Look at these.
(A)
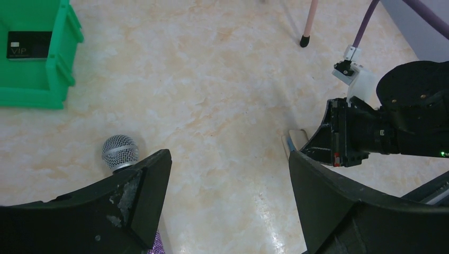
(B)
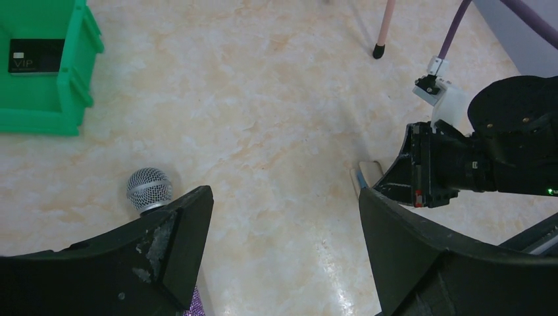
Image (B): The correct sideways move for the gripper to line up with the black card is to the left.
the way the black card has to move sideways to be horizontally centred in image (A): right.
